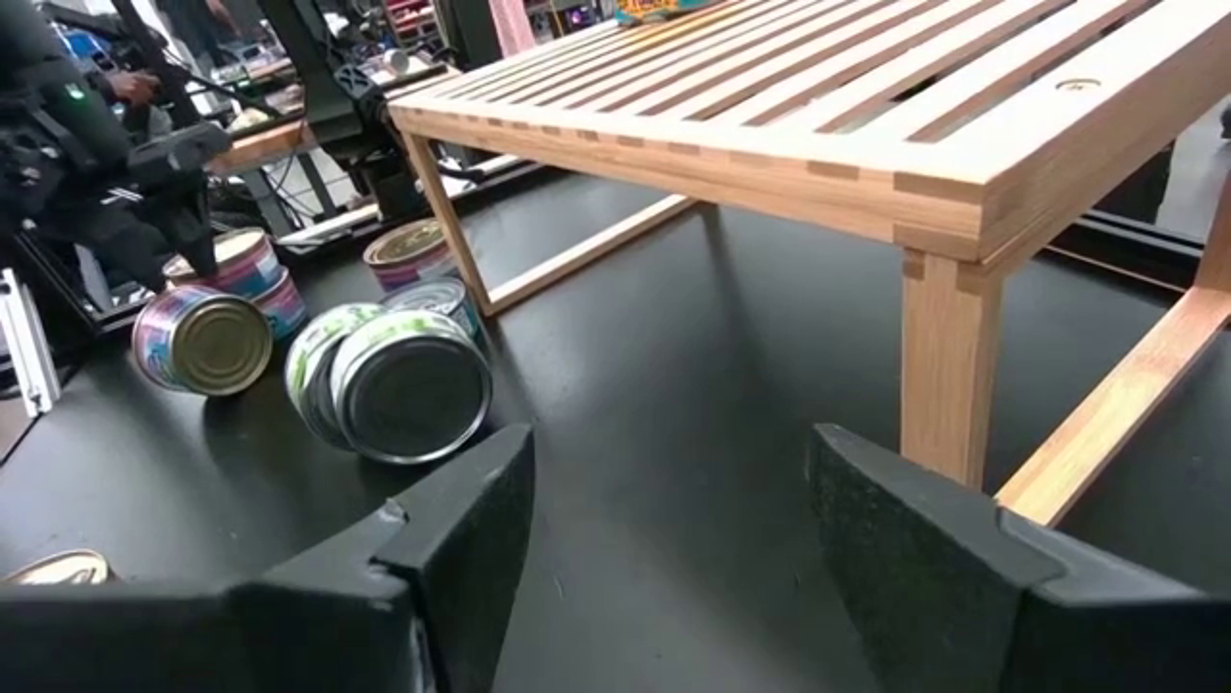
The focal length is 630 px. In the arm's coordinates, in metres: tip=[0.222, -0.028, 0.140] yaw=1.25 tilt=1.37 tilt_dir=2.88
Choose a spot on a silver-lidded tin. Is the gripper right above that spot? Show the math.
Silver-lidded tin: at (408, 376)
Spot straight below the gripper: below the image
Gap right in the image ≈ -0.148 m
Gap up in the image ≈ 0.193 m
Image right, in the arm's axes = (cos(yaw), sin(yaw)) = (cos(1.25), sin(1.25)) = (0.315, 0.949)
Image up, in the arm's axes = (-sin(yaw), cos(yaw)) = (-0.949, 0.315)
Move = gap right * image right + gap up * image up = -0.148 * (0.315, 0.949) + 0.193 * (-0.949, 0.315) = (-0.230, -0.080) m
Target = tip + move = (0.222, -0.028) + (-0.230, -0.080) = (-0.008, -0.108) m
Distance to move = sqrt((-0.230)^2 + (-0.080)^2) = 0.244 m
Lined up (within 0.02 m)? 0.244 >= 0.02, so no
